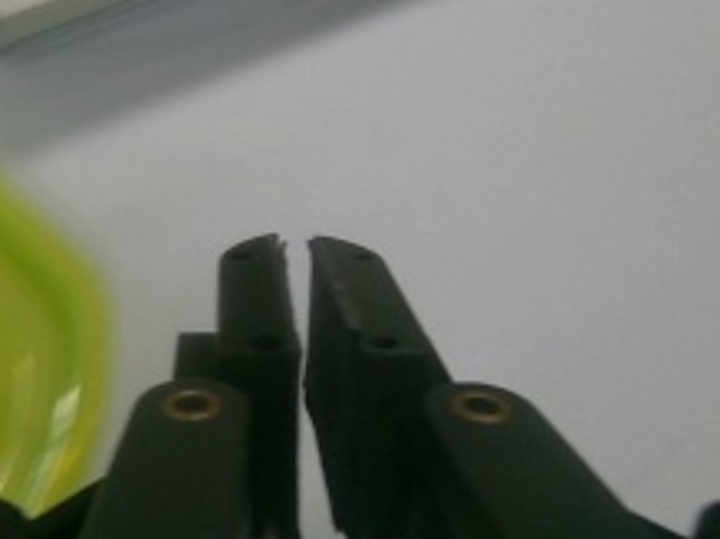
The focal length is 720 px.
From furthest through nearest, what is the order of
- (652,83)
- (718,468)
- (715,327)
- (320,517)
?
(652,83), (715,327), (718,468), (320,517)

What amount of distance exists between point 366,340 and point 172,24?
18.6 cm

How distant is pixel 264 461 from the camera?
0.085 meters

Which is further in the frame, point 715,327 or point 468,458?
point 715,327

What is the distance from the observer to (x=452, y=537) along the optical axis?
0.230 ft

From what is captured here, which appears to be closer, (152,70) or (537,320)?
(537,320)

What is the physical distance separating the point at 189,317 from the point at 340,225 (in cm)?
5.2

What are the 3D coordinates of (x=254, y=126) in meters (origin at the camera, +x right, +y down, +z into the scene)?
(-0.033, -0.043, 0.218)

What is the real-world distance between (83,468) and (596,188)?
6.67 inches

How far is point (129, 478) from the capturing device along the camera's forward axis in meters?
0.064

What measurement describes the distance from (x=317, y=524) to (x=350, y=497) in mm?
74

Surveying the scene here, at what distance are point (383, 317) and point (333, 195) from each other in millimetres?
120

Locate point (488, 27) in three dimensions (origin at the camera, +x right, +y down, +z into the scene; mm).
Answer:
(43, -84, 265)

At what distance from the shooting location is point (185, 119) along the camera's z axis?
0.704ft

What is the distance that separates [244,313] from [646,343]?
14.1 cm

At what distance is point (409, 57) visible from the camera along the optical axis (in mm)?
249

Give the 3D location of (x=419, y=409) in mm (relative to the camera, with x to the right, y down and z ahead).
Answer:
(6, 16, 81)

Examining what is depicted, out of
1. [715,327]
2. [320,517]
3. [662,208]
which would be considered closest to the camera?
[320,517]

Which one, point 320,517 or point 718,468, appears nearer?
point 320,517

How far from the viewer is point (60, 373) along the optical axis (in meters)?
0.157

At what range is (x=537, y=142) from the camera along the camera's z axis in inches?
9.36

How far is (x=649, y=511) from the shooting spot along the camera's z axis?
6.87 inches

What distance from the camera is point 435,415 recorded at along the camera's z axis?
0.077m
